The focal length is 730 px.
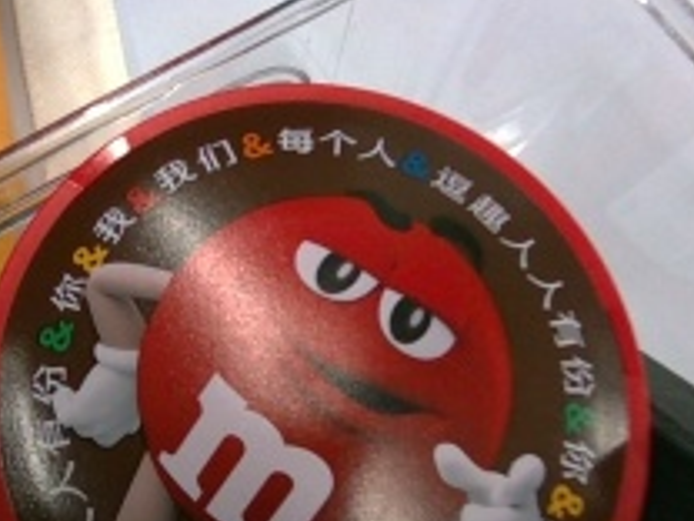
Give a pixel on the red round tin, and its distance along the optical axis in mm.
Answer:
[308,402], 58 mm

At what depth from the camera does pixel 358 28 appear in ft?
0.58

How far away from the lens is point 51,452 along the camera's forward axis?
0.176ft

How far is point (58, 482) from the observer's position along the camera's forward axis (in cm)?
5.3

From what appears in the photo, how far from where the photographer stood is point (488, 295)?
2.51 inches

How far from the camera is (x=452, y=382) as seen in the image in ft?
0.20

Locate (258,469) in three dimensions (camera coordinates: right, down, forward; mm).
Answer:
(-7, 16, 56)

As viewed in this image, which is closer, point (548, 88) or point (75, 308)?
point (75, 308)

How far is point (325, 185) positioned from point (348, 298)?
1.0 cm

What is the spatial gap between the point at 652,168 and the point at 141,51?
118mm

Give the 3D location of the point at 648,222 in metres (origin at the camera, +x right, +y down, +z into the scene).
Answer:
(0.064, -0.008, 0.172)

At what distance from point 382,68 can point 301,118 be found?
11.3cm

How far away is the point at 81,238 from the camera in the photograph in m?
0.06

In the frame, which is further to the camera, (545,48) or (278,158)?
(545,48)

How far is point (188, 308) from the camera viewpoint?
0.06 m

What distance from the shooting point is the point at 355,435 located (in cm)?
5.8

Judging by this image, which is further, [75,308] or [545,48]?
[545,48]

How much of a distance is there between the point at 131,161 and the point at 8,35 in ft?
0.41

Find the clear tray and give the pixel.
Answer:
[685, 101]
